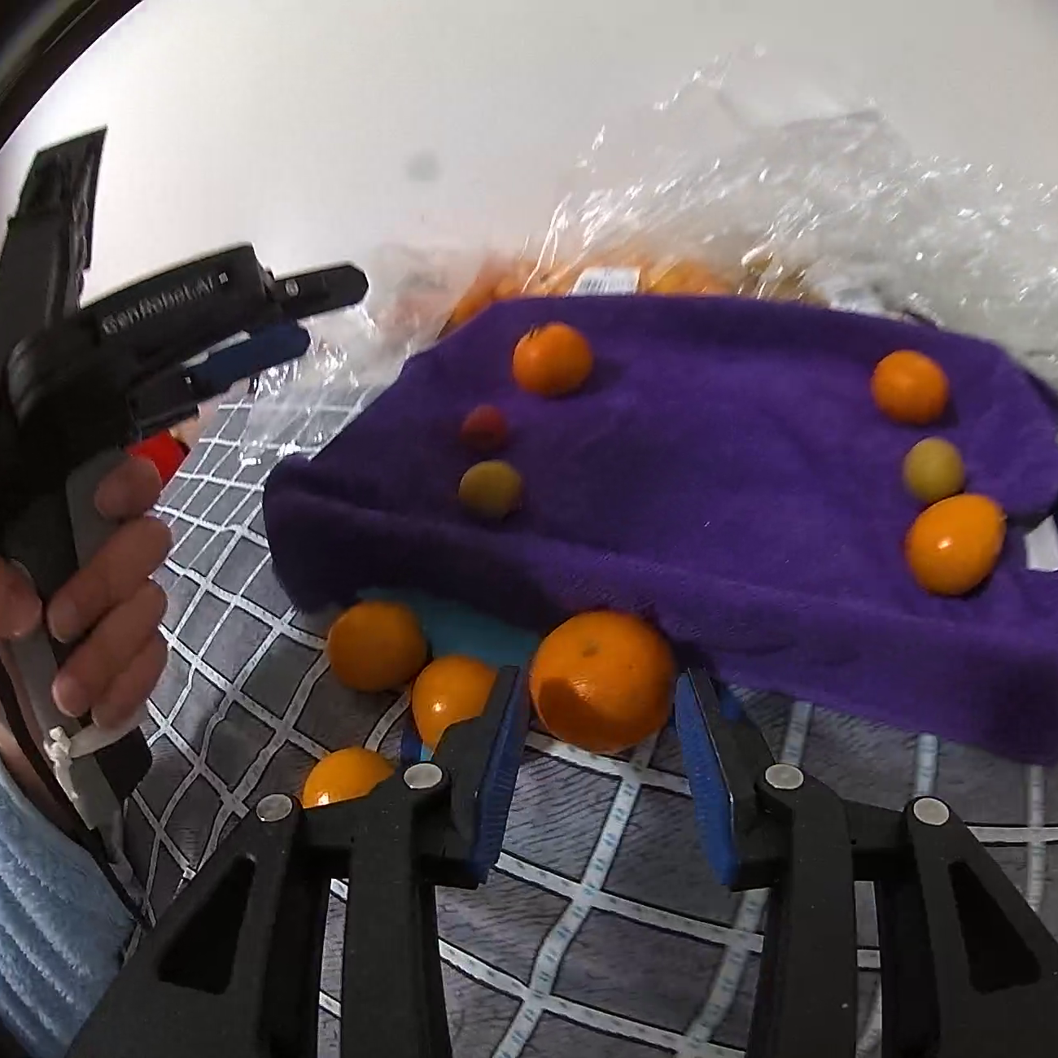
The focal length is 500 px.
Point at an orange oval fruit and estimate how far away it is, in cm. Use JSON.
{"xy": [601, 674], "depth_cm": 11.7}
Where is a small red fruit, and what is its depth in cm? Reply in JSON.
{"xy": [483, 431], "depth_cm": 23.1}
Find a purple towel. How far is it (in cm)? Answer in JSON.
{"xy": [719, 487], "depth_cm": 19.9}
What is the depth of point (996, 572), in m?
0.14
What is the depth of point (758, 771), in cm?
7.7
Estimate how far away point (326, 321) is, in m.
0.34
